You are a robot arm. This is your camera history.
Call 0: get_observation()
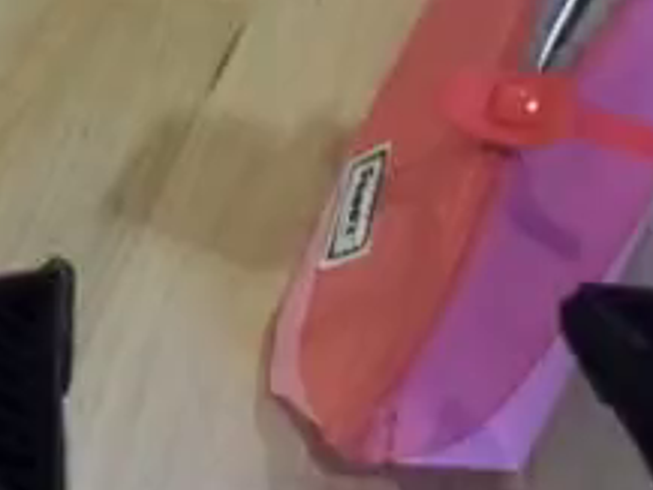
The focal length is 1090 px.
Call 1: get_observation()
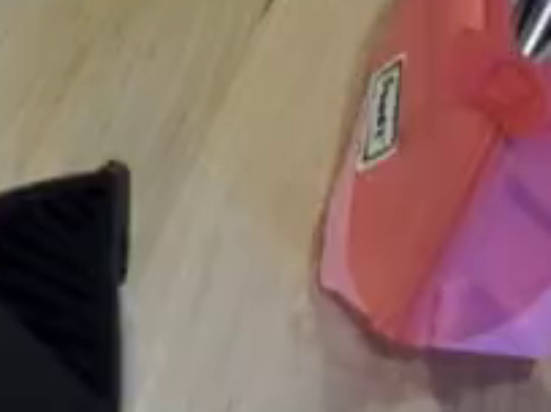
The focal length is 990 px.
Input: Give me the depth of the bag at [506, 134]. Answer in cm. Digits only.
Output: 27.9
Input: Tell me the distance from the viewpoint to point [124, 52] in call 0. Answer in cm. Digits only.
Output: 39.3
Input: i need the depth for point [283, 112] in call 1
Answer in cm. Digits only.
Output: 37.3
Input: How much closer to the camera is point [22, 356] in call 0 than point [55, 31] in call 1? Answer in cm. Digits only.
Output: 20.8
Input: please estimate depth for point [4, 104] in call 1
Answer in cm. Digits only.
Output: 36.7
